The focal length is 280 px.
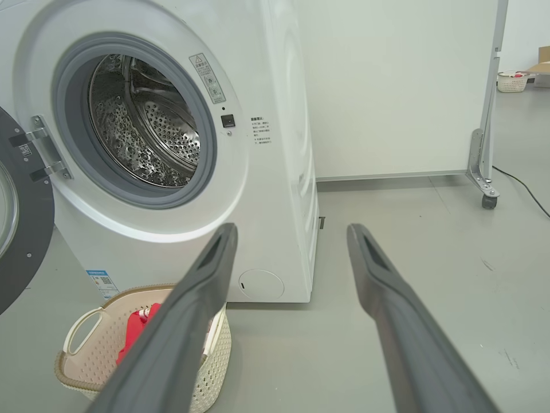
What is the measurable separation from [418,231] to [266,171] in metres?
0.604

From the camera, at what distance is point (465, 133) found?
94.2cm

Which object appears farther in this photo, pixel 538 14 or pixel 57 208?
pixel 538 14

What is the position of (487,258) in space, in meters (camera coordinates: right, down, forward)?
(0.554, 0.137, 0.709)

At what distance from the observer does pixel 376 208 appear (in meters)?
1.000

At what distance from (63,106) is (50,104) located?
0.101ft

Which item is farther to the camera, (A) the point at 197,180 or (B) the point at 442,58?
(B) the point at 442,58

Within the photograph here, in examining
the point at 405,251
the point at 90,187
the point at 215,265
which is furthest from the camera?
the point at 405,251

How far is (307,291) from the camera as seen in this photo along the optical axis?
2.044ft

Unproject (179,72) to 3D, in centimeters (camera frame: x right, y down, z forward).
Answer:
(-14.9, -20.8, 43.5)

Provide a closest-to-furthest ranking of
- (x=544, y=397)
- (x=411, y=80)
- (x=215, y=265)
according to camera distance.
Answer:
(x=215, y=265) → (x=544, y=397) → (x=411, y=80)

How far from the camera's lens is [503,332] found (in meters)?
0.534

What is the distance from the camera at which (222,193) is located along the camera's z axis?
541 millimetres

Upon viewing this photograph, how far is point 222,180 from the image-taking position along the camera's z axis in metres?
0.528

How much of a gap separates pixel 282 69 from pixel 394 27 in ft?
1.986

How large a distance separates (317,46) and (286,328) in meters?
0.837

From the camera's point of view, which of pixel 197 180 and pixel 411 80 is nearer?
pixel 197 180

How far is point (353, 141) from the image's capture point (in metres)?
1.027

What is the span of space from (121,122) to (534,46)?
339.3 cm

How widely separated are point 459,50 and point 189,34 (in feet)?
2.750

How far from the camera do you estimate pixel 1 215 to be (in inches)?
18.01

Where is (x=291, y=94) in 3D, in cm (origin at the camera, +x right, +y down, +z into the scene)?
(3.1, -21.0, 52.8)

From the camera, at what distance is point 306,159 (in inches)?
27.53
